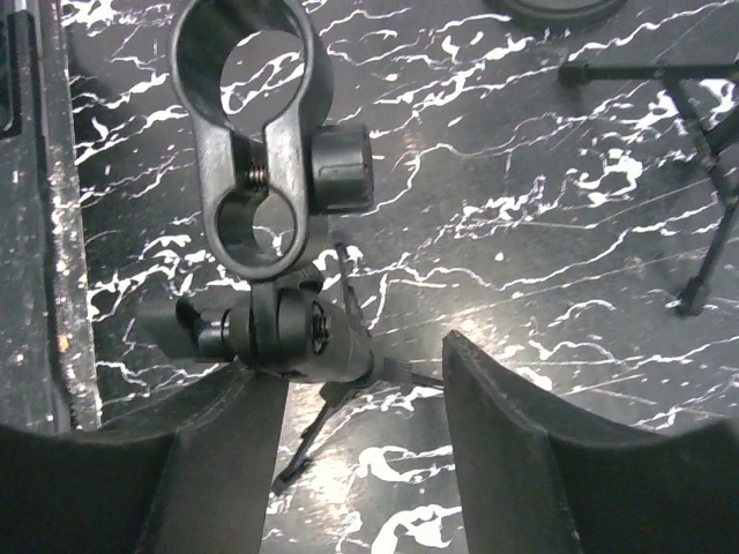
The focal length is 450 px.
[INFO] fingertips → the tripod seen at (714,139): 0.27 meters.
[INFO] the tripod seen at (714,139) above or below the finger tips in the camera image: Above.
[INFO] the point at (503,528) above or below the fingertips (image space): Below.
